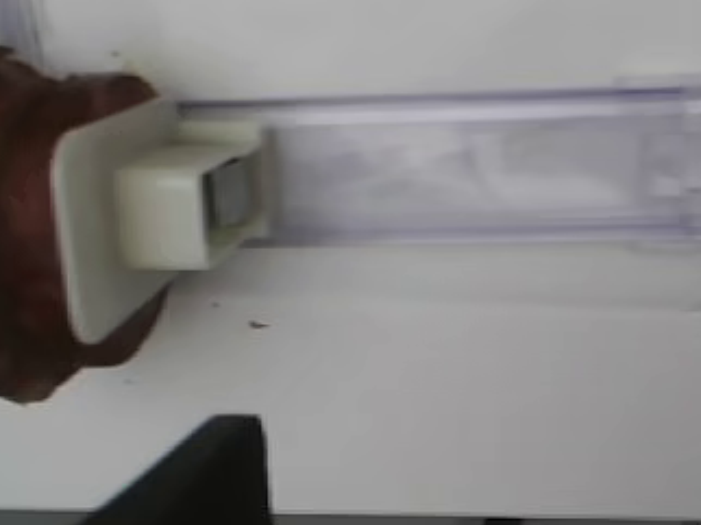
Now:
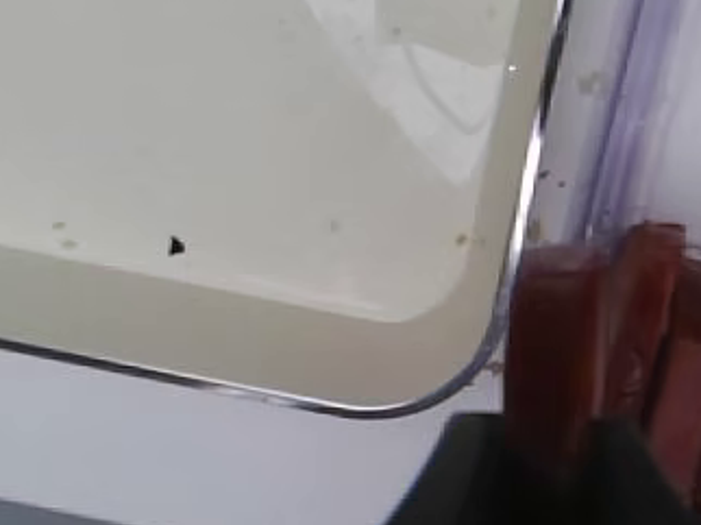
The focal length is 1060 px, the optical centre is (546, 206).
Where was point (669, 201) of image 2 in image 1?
[63, 55]
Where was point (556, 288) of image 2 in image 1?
moved
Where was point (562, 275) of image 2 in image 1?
moved
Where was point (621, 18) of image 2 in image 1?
out of view
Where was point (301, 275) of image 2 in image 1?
out of view
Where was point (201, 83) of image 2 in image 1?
out of view
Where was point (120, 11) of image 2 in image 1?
out of view
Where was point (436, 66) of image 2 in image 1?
out of view
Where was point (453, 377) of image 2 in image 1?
out of view
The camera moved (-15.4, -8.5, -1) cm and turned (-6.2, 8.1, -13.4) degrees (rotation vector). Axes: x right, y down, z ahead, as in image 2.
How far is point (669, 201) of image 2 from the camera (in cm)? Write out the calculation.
Same point in image 1: (63, 55)
Lens distortion: small
Corrected for the turn = (63, 55) rotated by (6.2, -8.1, 13.4) degrees = (-79, -220)
Parallax in x = -79 - 669 = -748 px
Pixels from centre = -79 - 546 = -625 px
Depth = (focal length * move right - pixels from centre * move ahead) / parallax = (1060 * (-15.4) - (-625) * (-1)) / (-748) = (-16324 - 625) / (-748) = -16949 / (-748) = 22.7 cm
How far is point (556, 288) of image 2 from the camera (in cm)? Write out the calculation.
Same point in image 1: it moved, so can't triangulate
Depth by eye ≈ 11.1 cm
